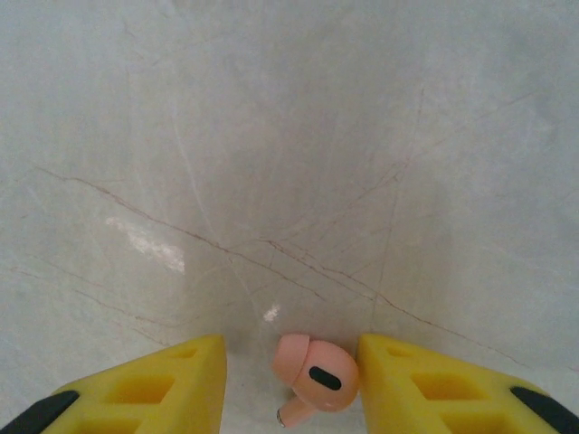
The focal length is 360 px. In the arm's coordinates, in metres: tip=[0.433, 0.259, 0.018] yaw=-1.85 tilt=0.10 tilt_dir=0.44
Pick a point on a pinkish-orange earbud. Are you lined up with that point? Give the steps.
Pinkish-orange earbud: at (317, 368)
Spot straight below the gripper: (290, 352)
Error right in the picture ≈ 0.007 m
Error up in the picture ≈ 0.004 m
Picture right, in the arm's axes = (cos(yaw), sin(yaw)) = (cos(-1.85), sin(-1.85)) = (-0.276, -0.961)
Picture up, in the arm's axes = (-sin(yaw), cos(yaw)) = (0.961, -0.276)
Move = error right × picture right + error up × picture up = 0.007 × (-0.276, -0.961) + 0.004 × (0.961, -0.276) = (0.002, -0.008) m
New position = tip + move = (0.433, 0.259) + (0.002, -0.008) = (0.435, 0.251) m
Distance to move = √(0.002² + (-0.008)²) = 0.008 m
Lined up (within 0.02 m)? 0.008 < 0.02, so yes
